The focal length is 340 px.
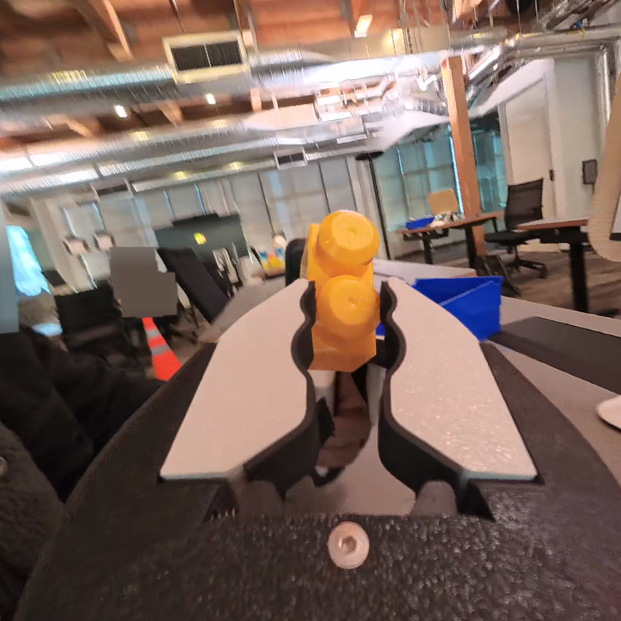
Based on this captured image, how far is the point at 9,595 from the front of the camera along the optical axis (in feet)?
0.909

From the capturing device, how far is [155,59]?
3.247 meters

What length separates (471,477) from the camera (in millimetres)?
60

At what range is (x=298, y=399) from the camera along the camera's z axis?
78 mm

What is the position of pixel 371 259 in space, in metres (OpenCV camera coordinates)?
(0.026, -0.021, 0.139)

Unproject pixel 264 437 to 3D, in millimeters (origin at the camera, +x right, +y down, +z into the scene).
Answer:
(-9, 26, 71)

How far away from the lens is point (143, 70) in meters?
3.231

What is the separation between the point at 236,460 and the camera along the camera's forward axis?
0.219ft

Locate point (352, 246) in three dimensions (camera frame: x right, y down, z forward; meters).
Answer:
(0.017, -0.025, 0.134)

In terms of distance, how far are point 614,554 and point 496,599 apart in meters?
0.023

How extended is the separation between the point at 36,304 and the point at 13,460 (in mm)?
5807

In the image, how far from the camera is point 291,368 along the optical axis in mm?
86

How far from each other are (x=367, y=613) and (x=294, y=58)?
13.617ft

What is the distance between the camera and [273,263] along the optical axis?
3.344m

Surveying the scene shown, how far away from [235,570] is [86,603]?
2.1cm

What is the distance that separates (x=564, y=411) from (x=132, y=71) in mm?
4090

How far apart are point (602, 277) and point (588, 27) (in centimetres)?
286.4

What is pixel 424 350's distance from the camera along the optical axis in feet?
0.291
